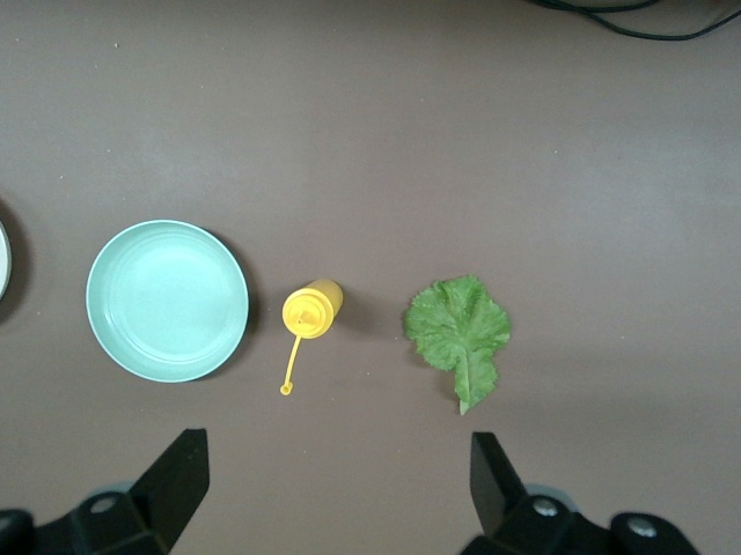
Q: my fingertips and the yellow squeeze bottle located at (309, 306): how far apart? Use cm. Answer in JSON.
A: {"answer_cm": 24.9}
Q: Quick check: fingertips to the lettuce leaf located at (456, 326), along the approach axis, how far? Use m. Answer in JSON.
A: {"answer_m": 0.383}
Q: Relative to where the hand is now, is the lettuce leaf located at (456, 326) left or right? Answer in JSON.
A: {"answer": "right"}
